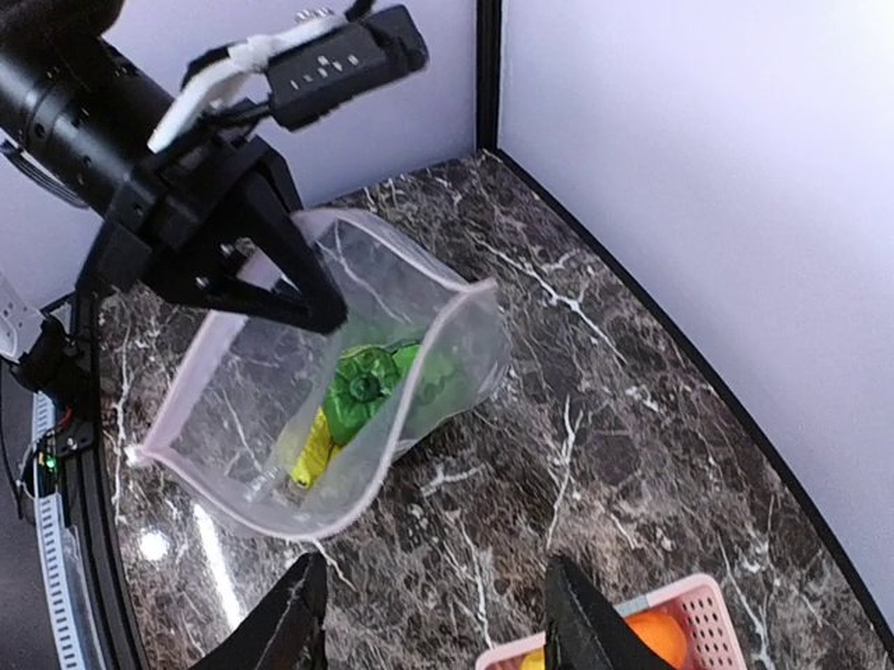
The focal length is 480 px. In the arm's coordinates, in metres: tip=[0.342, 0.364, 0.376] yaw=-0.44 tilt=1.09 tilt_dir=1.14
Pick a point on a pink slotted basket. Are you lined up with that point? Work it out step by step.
Pink slotted basket: pixel (693, 599)
Going straight down, the gripper lands at: (446, 628)
Error right in the picture ≈ 0.219 m
Error up in the picture ≈ -0.001 m
Picture right, in the arm's axes = (cos(yaw), sin(yaw)) = (cos(-0.44), sin(-0.44)) = (0.905, -0.426)
Picture up, in the arm's axes = (-sin(yaw), cos(yaw)) = (0.426, 0.905)
Move = error right × picture right + error up × picture up = 0.219 × (0.905, -0.426) + (-0.001) × (0.426, 0.905) = (0.198, -0.094) m
New position = tip + move = (0.342, 0.364) + (0.198, -0.094) = (0.540, 0.270) m
Distance to move = √(0.198² + (-0.094)²) = 0.219 m
Lined up (within 0.02 m)? 0.219 ≥ 0.02, so no
